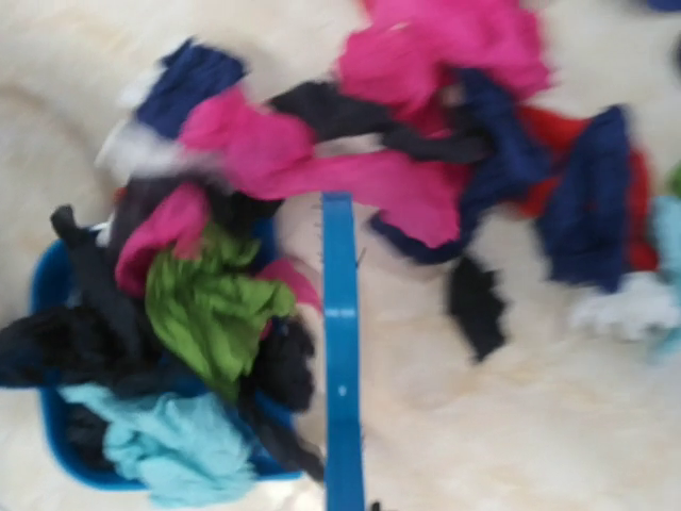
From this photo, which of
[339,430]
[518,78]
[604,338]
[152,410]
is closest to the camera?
[339,430]

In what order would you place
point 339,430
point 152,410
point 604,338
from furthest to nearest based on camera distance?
point 604,338
point 152,410
point 339,430

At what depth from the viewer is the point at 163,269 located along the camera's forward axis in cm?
19.9

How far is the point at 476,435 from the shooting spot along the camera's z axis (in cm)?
24.3

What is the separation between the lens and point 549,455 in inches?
9.48

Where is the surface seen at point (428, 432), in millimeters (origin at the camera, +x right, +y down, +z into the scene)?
(43, 82, 244)

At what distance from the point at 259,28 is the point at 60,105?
0.111 meters

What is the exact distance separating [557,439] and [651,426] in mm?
51

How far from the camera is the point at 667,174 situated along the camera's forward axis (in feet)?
0.794

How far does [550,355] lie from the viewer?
0.797 feet

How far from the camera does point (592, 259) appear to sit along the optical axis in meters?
0.227

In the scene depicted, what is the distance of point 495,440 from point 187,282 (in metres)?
0.157

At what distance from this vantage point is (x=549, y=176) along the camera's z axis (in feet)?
0.774

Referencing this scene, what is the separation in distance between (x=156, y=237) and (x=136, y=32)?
5.05 inches

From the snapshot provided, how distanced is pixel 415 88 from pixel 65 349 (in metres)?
0.186

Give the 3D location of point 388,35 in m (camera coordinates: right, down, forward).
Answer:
(0.024, -0.100, 0.237)

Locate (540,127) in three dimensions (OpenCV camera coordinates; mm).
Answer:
(95, -60, 239)

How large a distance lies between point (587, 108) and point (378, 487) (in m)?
0.208

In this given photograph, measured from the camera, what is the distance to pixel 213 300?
0.685 feet

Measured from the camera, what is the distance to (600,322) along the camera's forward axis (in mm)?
238

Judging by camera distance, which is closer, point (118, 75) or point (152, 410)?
point (152, 410)

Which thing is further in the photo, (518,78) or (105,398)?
(105,398)

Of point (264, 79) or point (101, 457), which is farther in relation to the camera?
point (264, 79)
